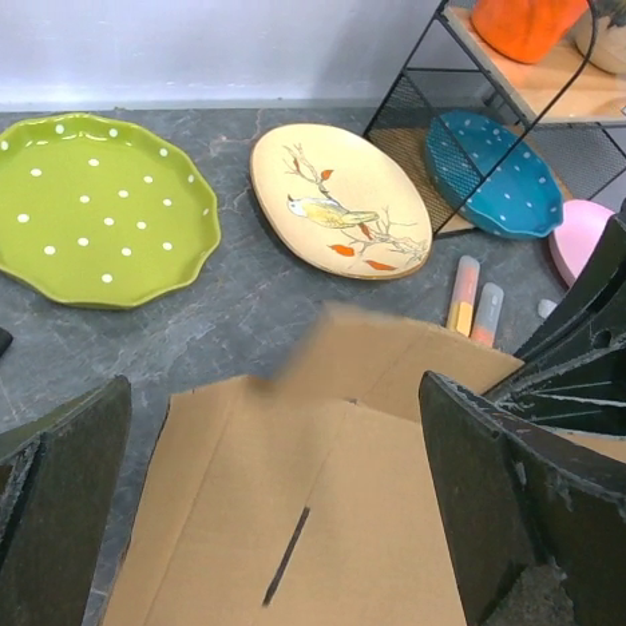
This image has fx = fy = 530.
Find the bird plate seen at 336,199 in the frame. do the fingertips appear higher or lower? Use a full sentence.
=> The fingertips are lower in the frame.
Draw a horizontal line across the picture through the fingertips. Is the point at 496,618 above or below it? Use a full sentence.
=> In the picture, the point at 496,618 is below the fingertips.
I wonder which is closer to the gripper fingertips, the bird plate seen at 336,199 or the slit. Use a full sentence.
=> Between the slit and the bird plate seen at 336,199, the end-of-arm tool is nearest to the slit.
